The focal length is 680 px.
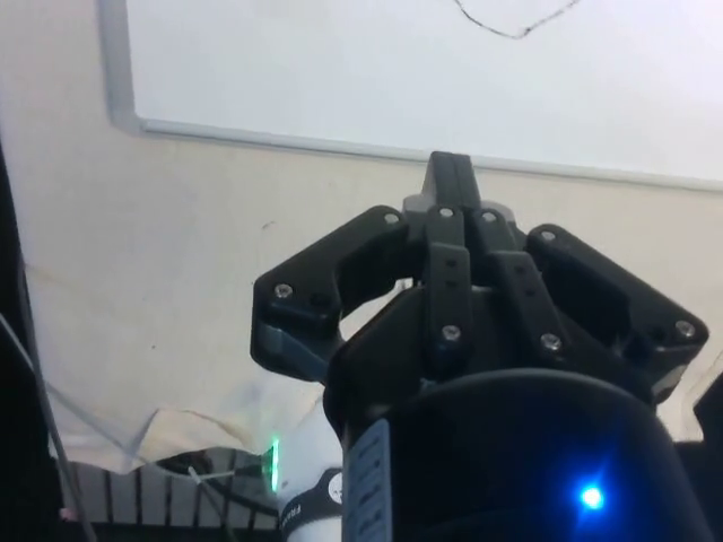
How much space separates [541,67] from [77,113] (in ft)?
1.238

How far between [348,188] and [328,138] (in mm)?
56

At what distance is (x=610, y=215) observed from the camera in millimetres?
664

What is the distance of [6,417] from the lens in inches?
32.25

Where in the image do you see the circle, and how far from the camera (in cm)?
(513, 22), 52.5 cm

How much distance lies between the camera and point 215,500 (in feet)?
3.216

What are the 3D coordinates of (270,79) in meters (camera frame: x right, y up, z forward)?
(-0.074, 0.162, 0.550)

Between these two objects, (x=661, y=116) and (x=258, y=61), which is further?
(x=661, y=116)

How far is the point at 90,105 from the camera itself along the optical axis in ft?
1.840

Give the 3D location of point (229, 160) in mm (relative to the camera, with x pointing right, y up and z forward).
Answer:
(-117, 107, 602)

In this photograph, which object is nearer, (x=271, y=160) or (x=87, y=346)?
(x=271, y=160)

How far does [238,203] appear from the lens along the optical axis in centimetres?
63.5

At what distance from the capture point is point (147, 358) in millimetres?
770

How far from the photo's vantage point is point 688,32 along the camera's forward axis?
53.7 cm

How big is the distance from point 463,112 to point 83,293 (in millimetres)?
416

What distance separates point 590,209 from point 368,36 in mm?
275

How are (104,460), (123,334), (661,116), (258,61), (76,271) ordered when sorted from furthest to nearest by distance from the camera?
(104,460), (123,334), (76,271), (661,116), (258,61)

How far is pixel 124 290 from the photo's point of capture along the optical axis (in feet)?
2.295
